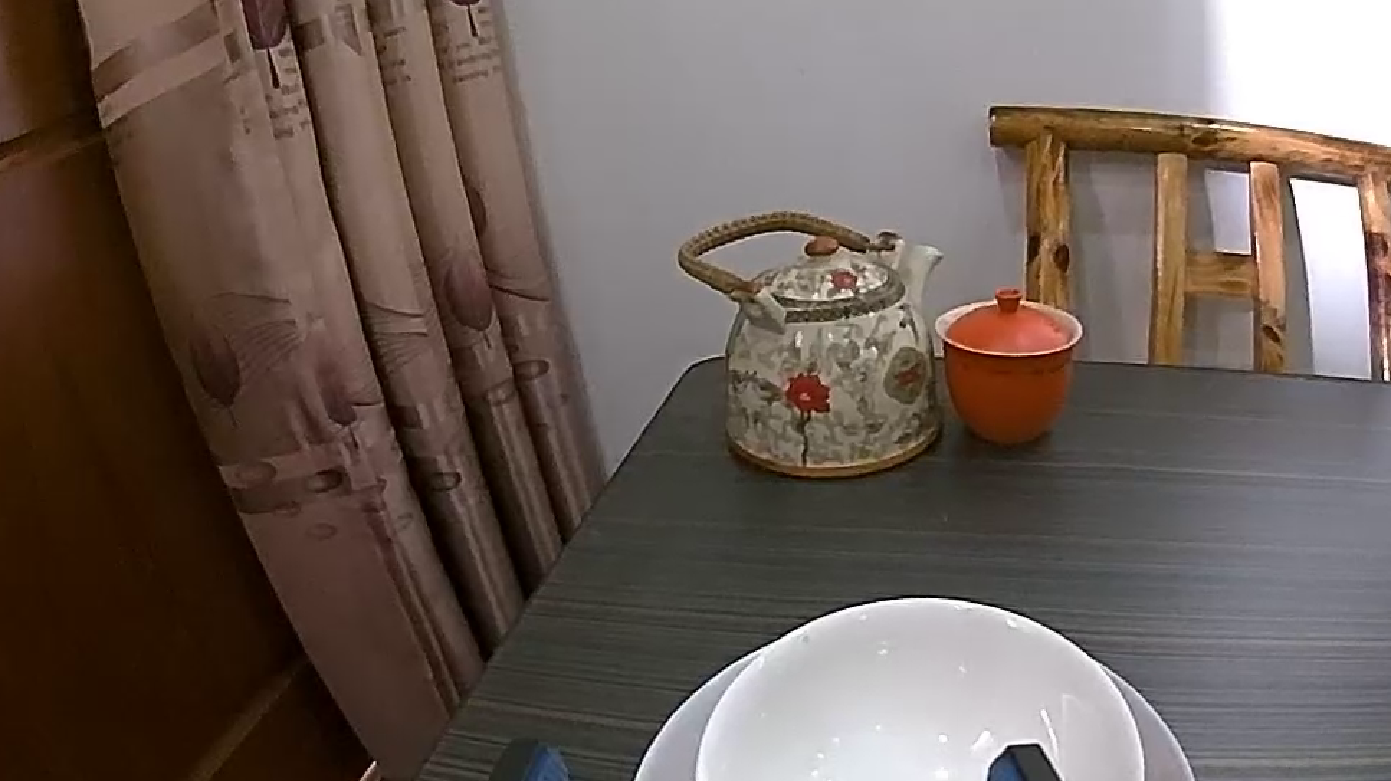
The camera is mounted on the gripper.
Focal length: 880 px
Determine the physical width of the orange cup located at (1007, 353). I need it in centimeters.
7.4 cm
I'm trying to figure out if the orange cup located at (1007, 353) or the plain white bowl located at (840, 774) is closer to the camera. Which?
the plain white bowl
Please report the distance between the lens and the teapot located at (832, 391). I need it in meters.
0.486 m
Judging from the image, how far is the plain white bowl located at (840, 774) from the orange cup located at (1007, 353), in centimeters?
31.9 cm
